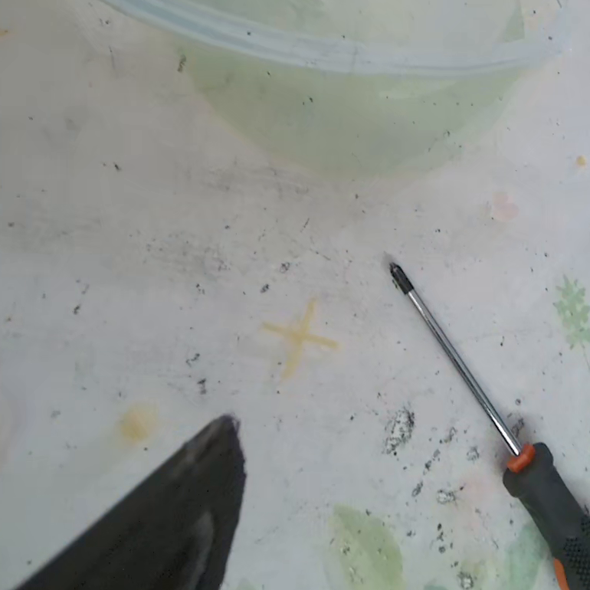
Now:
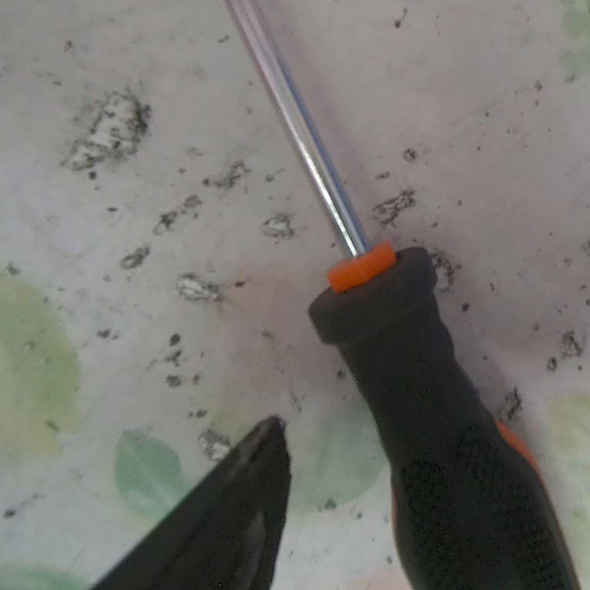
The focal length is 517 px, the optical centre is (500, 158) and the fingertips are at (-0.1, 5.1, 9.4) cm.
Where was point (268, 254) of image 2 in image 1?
[470, 469]
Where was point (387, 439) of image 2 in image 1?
[548, 538]
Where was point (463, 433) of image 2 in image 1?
[582, 519]
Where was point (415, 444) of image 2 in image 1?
[563, 533]
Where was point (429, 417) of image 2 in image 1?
[564, 517]
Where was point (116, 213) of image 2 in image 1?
[407, 469]
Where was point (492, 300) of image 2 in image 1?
[565, 461]
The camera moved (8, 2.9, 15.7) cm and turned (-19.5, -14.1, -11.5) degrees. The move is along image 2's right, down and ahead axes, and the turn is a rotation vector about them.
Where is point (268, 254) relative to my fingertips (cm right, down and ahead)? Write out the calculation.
Match in image 1: (470, 469)
Lens distortion: small
With the camera's turn undone = (470, 469) rotated by (19.5, 14.1, 11.5) degrees = (556, 266)
Disparity in x = 556 - 268 = 288 px
Pixels from centre = 556 - 500 = 56 px
Depth = (focal length * move right - pixels from centre * move ahead) / disparity = (517 * 8 - 56 * 15.7) / 288 = (4136 - 879.2) / 288 = 3256.8 / 288 = 11.3 cm
Right of the camera = (x - centre x) * depth / focal length = (268 - 500) * 11.3 / 517 = -5.1 cm
Down from the camera = (y - centre y) * depth / focal length = (254 - 158) * 11.3 / 517 = 2.1 cm
Offset = (right, down, depth) - fingertips = (-5.1, 2.1, 11.3) - (-0.1, 5.1, 9.4) = (-5.0, -3.0, 1.9) cm
Would the fingertips close on that exact spot? no
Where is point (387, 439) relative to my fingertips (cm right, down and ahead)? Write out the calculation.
Match in image 1: (548, 538)
Lens distortion: small
With the camera's turn undone = (548, 538) rotated by (19.5, 14.1, 11.5) degrees = (611, 336)
Disparity in x = 611 - 387 = 224 px
Pixels from centre = 611 - 500 = 111 px
Depth = (focal length * move right - pixels from centre * move ahead) / disparity = (517 * 8 - 111 * 15.7) / 224 = (4136 - 1742.7) / 224 = 2393.3 / 224 = 10.7 cm
Right of the camera ~ -2.3 cm
Down from the camera ~ 5.5 cm
Offset = (right, down, depth) - fingertips = (-2.3, 5.5, 10.7) - (-0.1, 5.1, 9.4) = (-2.2, 0.4, 1.3) cm
Would the fingertips close on that exact spot? maybe
